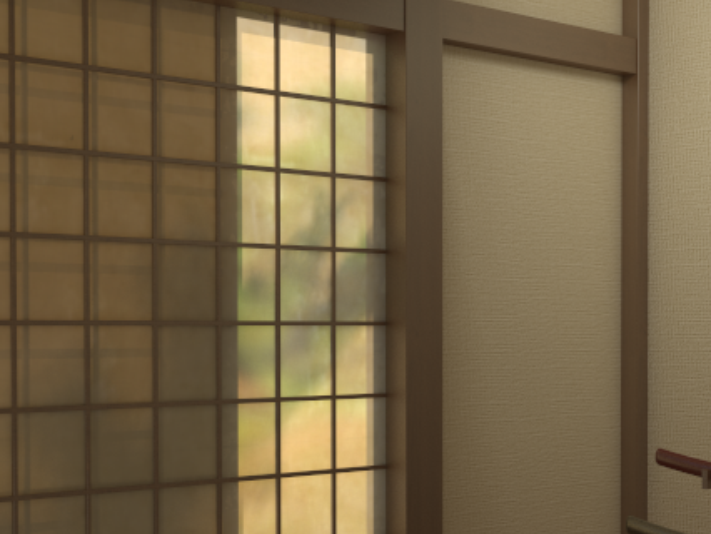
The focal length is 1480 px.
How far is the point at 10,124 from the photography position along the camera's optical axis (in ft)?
13.6

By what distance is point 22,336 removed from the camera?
4135 millimetres

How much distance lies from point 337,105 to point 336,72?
11cm

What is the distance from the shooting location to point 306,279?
16.2 feet

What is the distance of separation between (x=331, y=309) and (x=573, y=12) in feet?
5.75

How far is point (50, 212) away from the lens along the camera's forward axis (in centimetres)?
422

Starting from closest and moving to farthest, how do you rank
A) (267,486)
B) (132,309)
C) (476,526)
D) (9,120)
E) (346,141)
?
1. (9,120)
2. (132,309)
3. (267,486)
4. (346,141)
5. (476,526)

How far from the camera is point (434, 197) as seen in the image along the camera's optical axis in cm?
528

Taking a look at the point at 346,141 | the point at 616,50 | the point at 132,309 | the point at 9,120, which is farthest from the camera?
the point at 616,50

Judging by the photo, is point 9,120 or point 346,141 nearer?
point 9,120

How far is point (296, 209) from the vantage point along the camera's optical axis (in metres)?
4.93

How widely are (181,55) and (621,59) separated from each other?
2185mm

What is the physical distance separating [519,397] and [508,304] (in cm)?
36

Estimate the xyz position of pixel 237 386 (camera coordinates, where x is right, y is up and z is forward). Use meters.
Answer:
(-0.37, -0.38, 4.71)

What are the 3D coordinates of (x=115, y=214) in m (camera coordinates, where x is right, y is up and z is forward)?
(-0.71, 0.16, 4.39)

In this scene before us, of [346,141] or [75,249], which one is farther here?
[346,141]

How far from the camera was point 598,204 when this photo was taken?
20.0 feet

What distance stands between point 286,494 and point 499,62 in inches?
73.7

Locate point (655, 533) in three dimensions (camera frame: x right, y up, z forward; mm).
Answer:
(1012, -908, 5147)

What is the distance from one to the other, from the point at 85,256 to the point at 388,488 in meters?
1.50

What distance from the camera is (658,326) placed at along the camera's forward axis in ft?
20.2

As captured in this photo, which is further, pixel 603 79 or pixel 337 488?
pixel 603 79

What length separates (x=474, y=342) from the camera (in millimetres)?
5523
